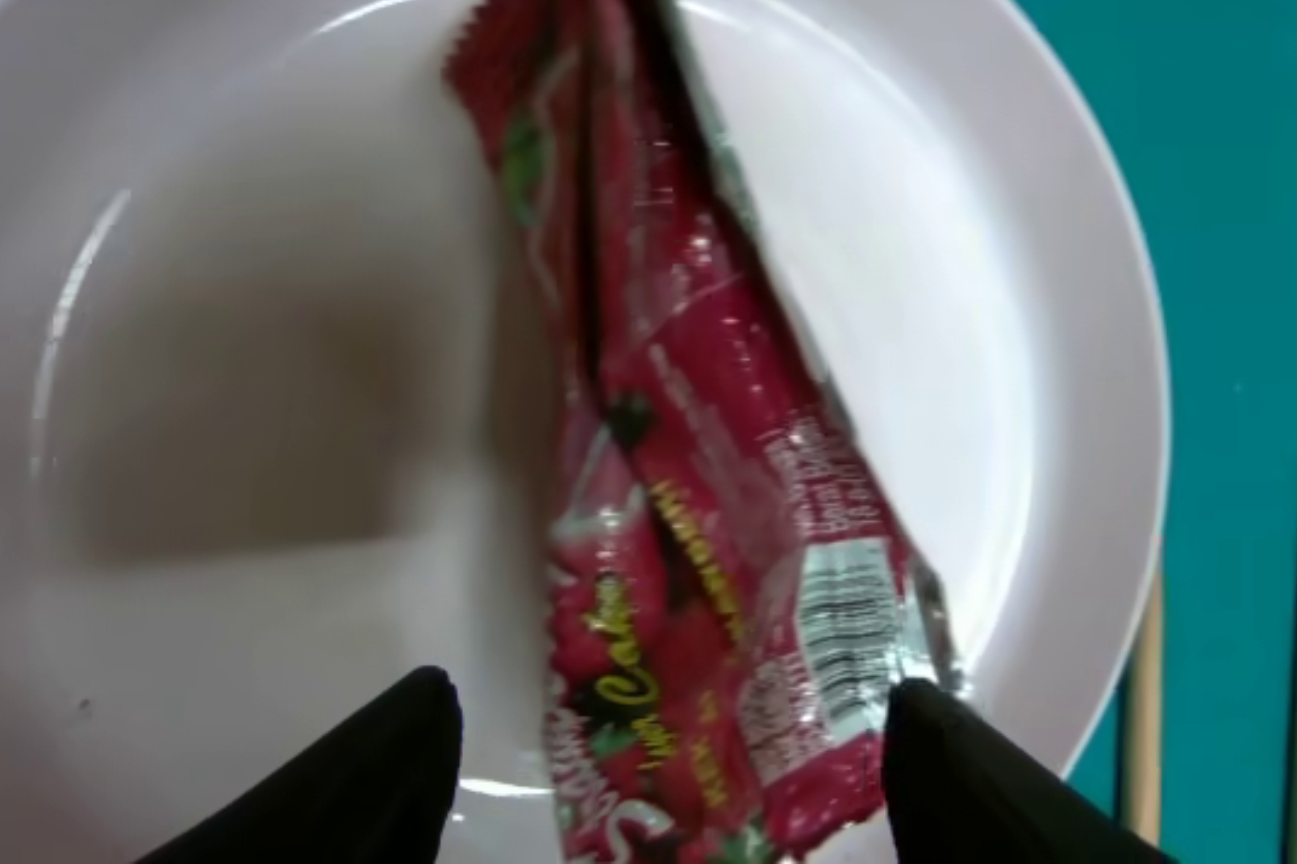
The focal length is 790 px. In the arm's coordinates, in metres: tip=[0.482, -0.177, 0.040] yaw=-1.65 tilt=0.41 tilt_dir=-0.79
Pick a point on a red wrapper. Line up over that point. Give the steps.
Red wrapper: at (734, 620)
Spot straight below the gripper: (656, 690)
Error right in the image ≈ 0.009 m
Error up in the image ≈ 0.011 m
Image right, in the arm's axes = (cos(yaw), sin(yaw)) = (cos(-1.65), sin(-1.65)) = (-0.079, -0.997)
Image up, in the arm's axes = (-sin(yaw), cos(yaw)) = (0.997, -0.079)
Move = error right × image right + error up × image up = 0.009 × (-0.079, -0.997) + 0.011 × (0.997, -0.079) = (0.010, -0.010) m
New position = tip + move = (0.482, -0.177) + (0.010, -0.010) = (0.492, -0.187) m
Length of the move = √(0.010² + (-0.010)²) = 0.014 m
Already lined up (within 0.02 m)? 0.014 < 0.02, so yes
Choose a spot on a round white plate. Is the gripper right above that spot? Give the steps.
Round white plate: at (223, 354)
Spot straight below the gripper: (656, 690)
Error right in the image ≈ -0.053 m
Error up in the image ≈ 0.042 m
Image right, in the arm's axes = (cos(yaw), sin(yaw)) = (cos(-1.65), sin(-1.65)) = (-0.079, -0.997)
Image up, in the arm's axes = (-sin(yaw), cos(yaw)) = (0.997, -0.079)
Move = error right × image right + error up × image up = -0.053 × (-0.079, -0.997) + 0.042 × (0.997, -0.079) = (0.046, 0.050) m
New position = tip + move = (0.482, -0.177) + (0.046, 0.050) = (0.528, -0.127) m
Length of the move = √(0.046² + 0.050²) = 0.068 m
Lined up (within 0.02 m)? 0.068 ≥ 0.02, so no
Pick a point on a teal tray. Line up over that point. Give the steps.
Teal tray: at (1261, 90)
Spot straight below the gripper: (656, 690)
Error right in the image ≈ 0.129 m
Error up in the image ≈ 0.092 m
Image right, in the arm's axes = (cos(yaw), sin(yaw)) = (cos(-1.65), sin(-1.65)) = (-0.079, -0.997)
Image up, in the arm's axes = (-sin(yaw), cos(yaw)) = (0.997, -0.079)
Move = error right × image right + error up × image up = 0.129 × (-0.079, -0.997) + 0.092 × (0.997, -0.079) = (0.082, -0.136) m
New position = tip + move = (0.482, -0.177) + (0.082, -0.136) = (0.564, -0.313) m
Length of the move = √(0.082² + (-0.136)²) = 0.159 m
Already lined up (within 0.02 m)? 0.159 ≥ 0.02, so no
